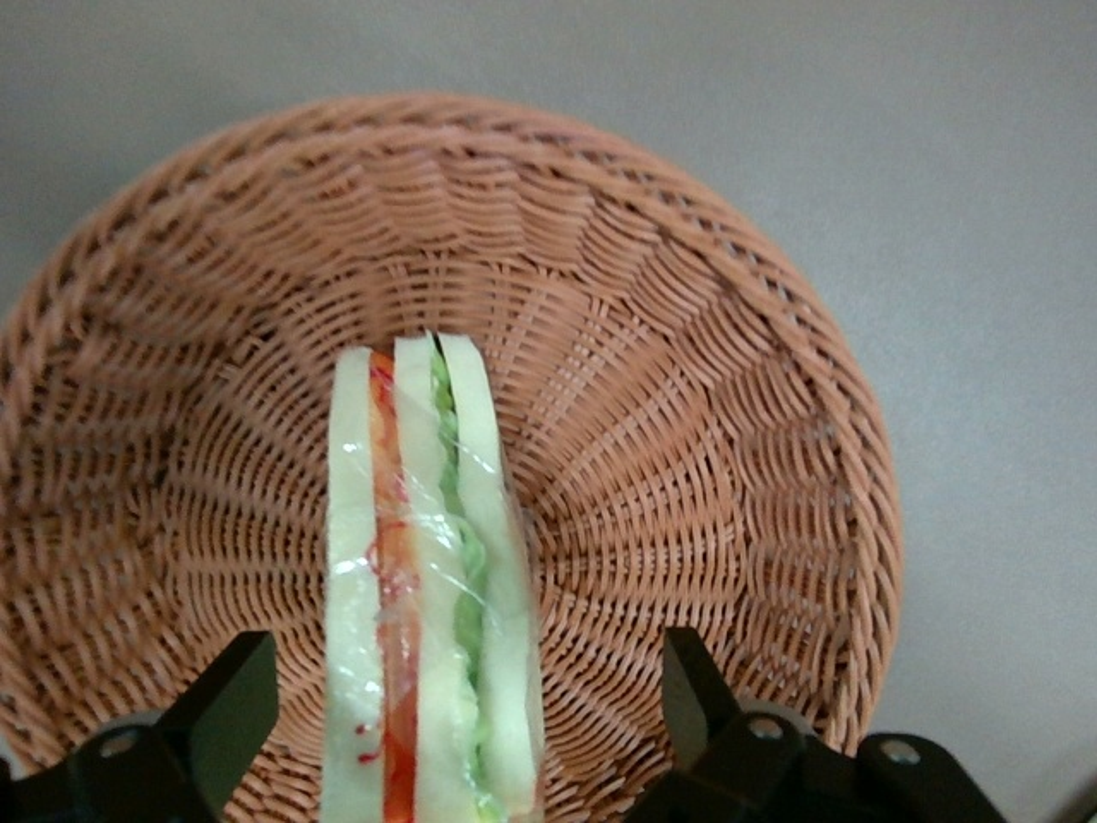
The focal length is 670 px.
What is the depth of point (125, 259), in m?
0.189
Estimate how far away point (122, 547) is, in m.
0.239
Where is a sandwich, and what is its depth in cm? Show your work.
Pixel: (431, 585)
Edge pixels: (326, 577), (528, 577)
Size in pixels = 528 − 326 = 202 px
True size ≈ 5.2 cm
Depth = focal length × true size / size in pixels = 670 × 5.2 / 202 = 17.2 cm
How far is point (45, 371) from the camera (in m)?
0.198
